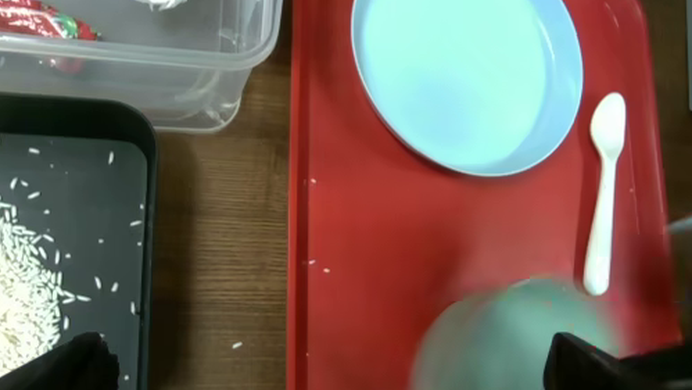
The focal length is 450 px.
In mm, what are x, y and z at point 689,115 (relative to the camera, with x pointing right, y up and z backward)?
(303, 70, -403)

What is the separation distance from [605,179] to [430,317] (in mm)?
177

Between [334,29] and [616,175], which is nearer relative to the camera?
[334,29]

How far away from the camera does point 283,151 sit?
0.960 feet

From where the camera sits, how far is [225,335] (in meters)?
0.26

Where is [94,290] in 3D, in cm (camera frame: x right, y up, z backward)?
(-14.1, -5.4, -24.5)

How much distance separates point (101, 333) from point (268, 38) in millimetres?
184

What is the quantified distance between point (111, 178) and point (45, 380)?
20.9 centimetres

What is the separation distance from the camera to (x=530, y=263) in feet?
1.09

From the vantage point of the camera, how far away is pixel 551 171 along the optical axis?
0.35 metres

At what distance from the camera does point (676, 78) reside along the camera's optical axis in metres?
0.41

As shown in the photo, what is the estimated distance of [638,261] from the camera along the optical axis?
0.36 meters

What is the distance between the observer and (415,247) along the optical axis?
0.31m

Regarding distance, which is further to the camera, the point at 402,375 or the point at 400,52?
the point at 400,52

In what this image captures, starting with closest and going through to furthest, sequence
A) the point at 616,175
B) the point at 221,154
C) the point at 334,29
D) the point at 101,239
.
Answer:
the point at 101,239 → the point at 221,154 → the point at 334,29 → the point at 616,175

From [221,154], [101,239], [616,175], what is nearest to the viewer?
[101,239]

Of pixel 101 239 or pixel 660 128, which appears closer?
pixel 101 239

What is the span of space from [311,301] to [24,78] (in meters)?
0.19

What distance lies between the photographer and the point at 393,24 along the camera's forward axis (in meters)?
0.32

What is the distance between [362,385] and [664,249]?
262 mm

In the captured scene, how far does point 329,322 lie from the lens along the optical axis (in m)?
0.28

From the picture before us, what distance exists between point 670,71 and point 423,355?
0.34 meters

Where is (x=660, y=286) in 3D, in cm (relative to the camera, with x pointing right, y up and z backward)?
(24.6, -7.2, -35.7)
